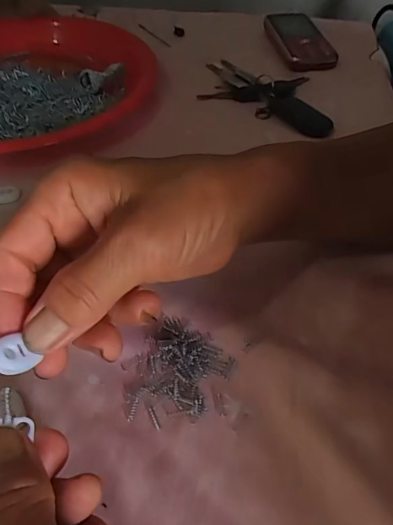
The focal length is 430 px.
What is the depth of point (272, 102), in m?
0.41
